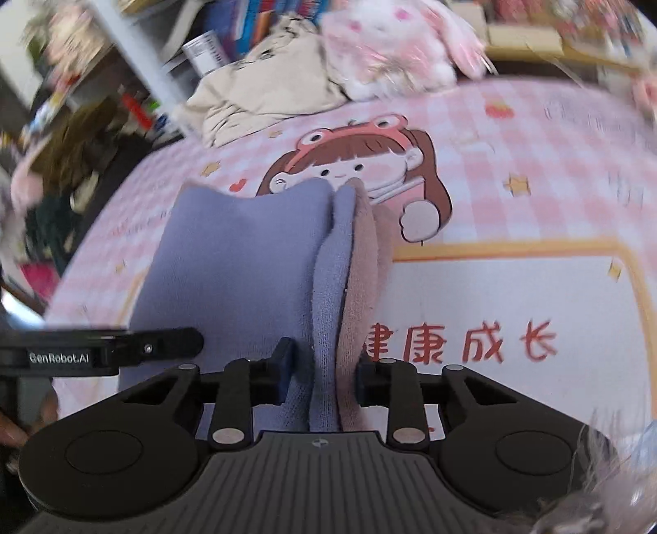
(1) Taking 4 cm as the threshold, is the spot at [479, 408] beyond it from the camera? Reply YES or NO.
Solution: YES
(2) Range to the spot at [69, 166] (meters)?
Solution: Somewhere near 0.490 m.
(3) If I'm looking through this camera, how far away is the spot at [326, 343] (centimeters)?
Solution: I'd say 12.8 cm.
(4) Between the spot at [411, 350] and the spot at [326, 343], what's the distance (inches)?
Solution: roughly 3.0 in
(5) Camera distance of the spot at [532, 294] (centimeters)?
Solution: Looks like 17.1 cm.
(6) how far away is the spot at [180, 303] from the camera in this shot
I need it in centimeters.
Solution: Its depth is about 18.2 cm.
